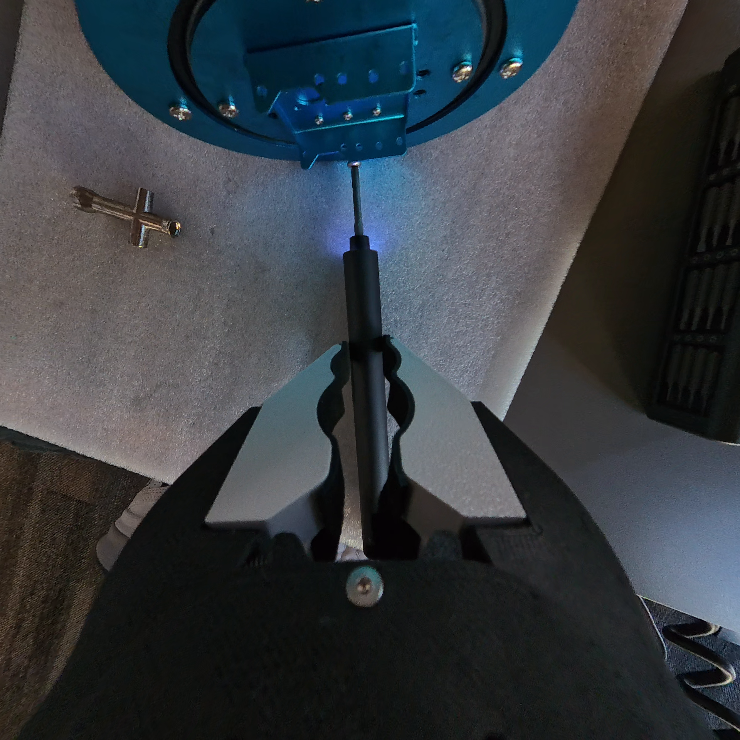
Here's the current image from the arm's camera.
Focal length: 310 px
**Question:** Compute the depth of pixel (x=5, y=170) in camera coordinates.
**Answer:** ~5.9 in

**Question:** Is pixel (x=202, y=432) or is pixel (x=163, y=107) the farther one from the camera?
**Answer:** Pixel (x=202, y=432)

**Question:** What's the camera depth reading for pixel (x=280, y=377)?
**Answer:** ~6.4 in

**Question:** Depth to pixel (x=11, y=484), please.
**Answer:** ~37.1 in

